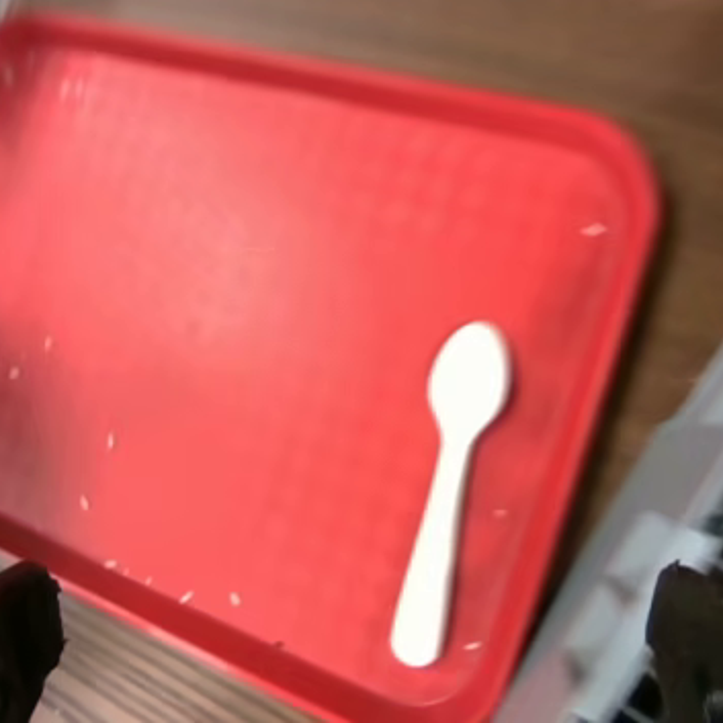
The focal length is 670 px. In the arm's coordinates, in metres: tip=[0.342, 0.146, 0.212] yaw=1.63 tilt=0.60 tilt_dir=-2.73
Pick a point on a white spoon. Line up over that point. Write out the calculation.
White spoon: at (451, 488)
Where the gripper would land: (462, 487)
Error right in the picture ≈ -0.005 m
Error up in the picture ≈ -0.001 m
Picture right, in the arm's axes = (cos(yaw), sin(yaw)) = (cos(1.63), sin(1.63)) = (-0.059, 0.998)
Picture up, in the arm's axes = (-sin(yaw), cos(yaw)) = (-0.998, -0.059)
Move = error right × picture right + error up × picture up = -0.005 × (-0.059, 0.998) + (-0.001) × (-0.998, -0.059) = (0.001, -0.005) m
Target = tip + move = (0.342, 0.146) + (0.001, -0.005) = (0.343, 0.141) m
Distance to move = √(0.001² + (-0.005)²) = 0.005 m
Already lined up (within 0.02 m)? 0.005 < 0.02, so yes
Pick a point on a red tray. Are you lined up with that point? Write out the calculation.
Red tray: at (216, 273)
Where the gripper would land: (462, 487)
Error right in the picture ≈ -0.128 m
Error up in the picture ≈ 0.108 m
Picture right, in the arm's axes = (cos(yaw), sin(yaw)) = (cos(1.63), sin(1.63)) = (-0.059, 0.998)
Picture up, in the arm's axes = (-sin(yaw), cos(yaw)) = (-0.998, -0.059)
Move = error right × picture right + error up × picture up = -0.128 × (-0.059, 0.998) + 0.108 × (-0.998, -0.059) = (-0.100, -0.134) m
Target = tip + move = (0.342, 0.146) + (-0.100, -0.134) = (0.242, 0.012) m
Distance to move = √((-0.100)² + (-0.134)²) = 0.167 m
Lined up (within 0.02 m)? 0.167 ≥ 0.02, so no
